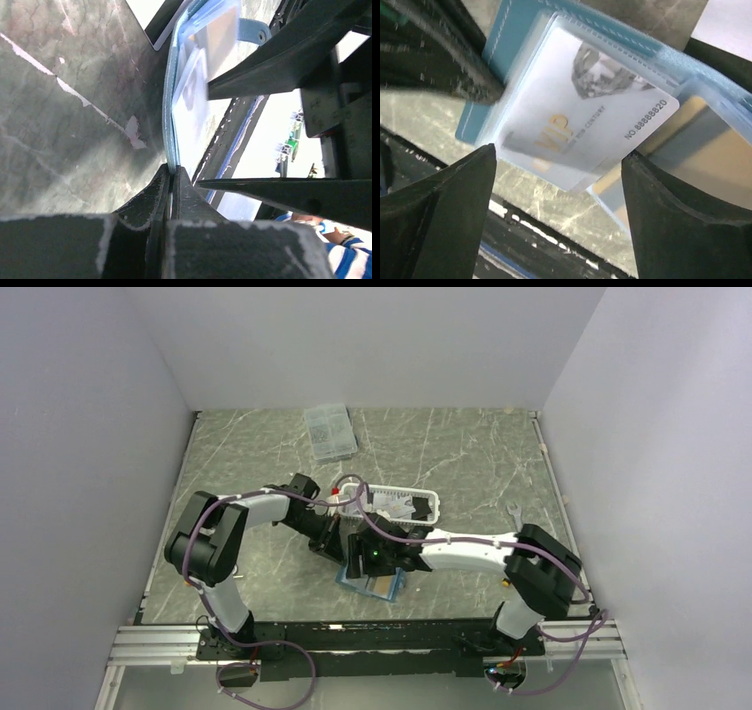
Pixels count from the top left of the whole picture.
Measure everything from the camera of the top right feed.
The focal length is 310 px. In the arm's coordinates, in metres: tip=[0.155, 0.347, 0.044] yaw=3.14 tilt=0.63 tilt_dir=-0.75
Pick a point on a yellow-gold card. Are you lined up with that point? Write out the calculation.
Yellow-gold card: pixel (722, 157)
Where the gripper would land, going straight down: (556, 151)
Offset right in the picture ~ 0.071 m
Offset up in the picture ~ 0.013 m
Picture right, in the arm's axes = (cos(yaw), sin(yaw)) = (cos(3.14), sin(3.14)) = (-1.000, 0.002)
Picture up, in the arm's axes = (-sin(yaw), cos(yaw)) = (-0.002, -1.000)
Move = offset right * picture right + offset up * picture up = 0.071 * (-1.000, 0.002) + 0.013 * (-0.002, -1.000) = (-0.071, -0.013) m
Goal = tip + move = (0.155, 0.347) + (-0.071, -0.013) = (0.084, 0.334) m
Distance to move = sqrt((-0.071)**2 + (-0.013)**2) = 0.072 m
Lined up (within 0.02 m)? 0.072 >= 0.02, so no
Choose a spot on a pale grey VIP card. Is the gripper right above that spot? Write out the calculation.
Pale grey VIP card: pixel (581, 114)
Where the gripper would land, going straight down: (556, 151)
Offset right in the picture ~ 0.018 m
Offset up in the picture ~ 0.028 m
Picture right, in the arm's axes = (cos(yaw), sin(yaw)) = (cos(3.14), sin(3.14)) = (-1.000, 0.002)
Picture up, in the arm's axes = (-sin(yaw), cos(yaw)) = (-0.002, -1.000)
Move = offset right * picture right + offset up * picture up = 0.018 * (-1.000, 0.002) + 0.028 * (-0.002, -1.000) = (-0.018, -0.028) m
Goal = tip + move = (0.155, 0.347) + (-0.018, -0.028) = (0.137, 0.319) m
Distance to move = sqrt((-0.018)**2 + (-0.028)**2) = 0.033 m
Lined up (within 0.02 m)? 0.033 >= 0.02, so no
